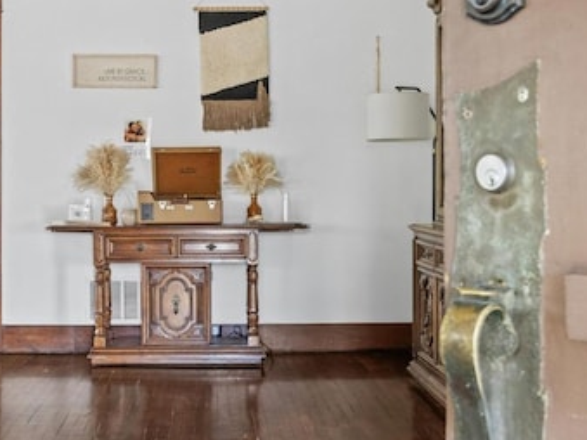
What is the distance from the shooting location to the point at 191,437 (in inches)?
119

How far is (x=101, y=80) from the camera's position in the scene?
4.53 meters

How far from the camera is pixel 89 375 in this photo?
159 inches

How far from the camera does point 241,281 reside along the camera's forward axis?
186 inches

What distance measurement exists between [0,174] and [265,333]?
6.75 ft

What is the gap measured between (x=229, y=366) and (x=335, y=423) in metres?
1.11

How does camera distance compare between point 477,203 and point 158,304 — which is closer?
point 477,203

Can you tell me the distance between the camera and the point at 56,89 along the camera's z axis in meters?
4.51

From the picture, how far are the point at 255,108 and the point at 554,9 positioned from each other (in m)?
3.87

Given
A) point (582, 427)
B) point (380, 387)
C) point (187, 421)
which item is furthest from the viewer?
point (380, 387)

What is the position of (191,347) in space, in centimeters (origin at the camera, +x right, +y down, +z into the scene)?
(-62, 77, 425)

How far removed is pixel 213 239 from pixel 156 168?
60cm

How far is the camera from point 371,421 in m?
3.36

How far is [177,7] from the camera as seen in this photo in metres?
4.60

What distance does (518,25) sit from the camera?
859 mm

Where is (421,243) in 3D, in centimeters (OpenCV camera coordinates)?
(68, 12, 398)

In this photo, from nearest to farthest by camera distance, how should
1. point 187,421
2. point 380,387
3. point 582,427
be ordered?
1. point 582,427
2. point 187,421
3. point 380,387

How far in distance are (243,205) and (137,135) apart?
0.84 m

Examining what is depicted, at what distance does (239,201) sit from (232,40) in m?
1.07

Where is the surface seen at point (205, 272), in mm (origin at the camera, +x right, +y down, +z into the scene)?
(-543, 322, 4295)

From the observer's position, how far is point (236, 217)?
4668 millimetres

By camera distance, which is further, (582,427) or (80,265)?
(80,265)
